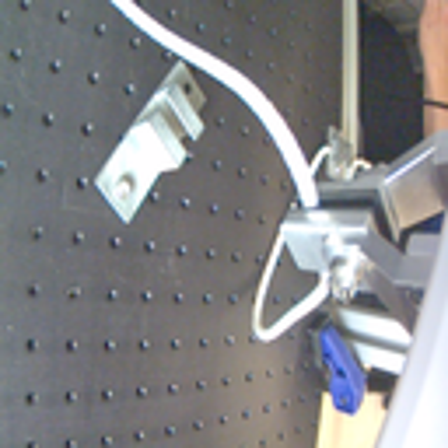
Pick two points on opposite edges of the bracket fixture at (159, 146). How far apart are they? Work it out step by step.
Physical size ≈ 3.7 cm
Opposite edges: (130, 126), (181, 162)
Size in the image = √((181 - 130)² + (162 - 126)²) = 62 px
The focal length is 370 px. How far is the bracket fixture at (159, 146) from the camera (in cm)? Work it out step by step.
Distance from the camera = focal length × physical size / size in the image = 370 × 3.7 / 62 = 22.1 cm
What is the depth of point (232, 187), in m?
0.28
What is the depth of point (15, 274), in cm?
18.5
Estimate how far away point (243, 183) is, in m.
0.29
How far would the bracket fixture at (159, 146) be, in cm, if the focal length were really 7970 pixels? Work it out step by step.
Distance from the camera = focal length × physical size / size in the image = 7970 × 3.7 / 62 = 475.6 cm
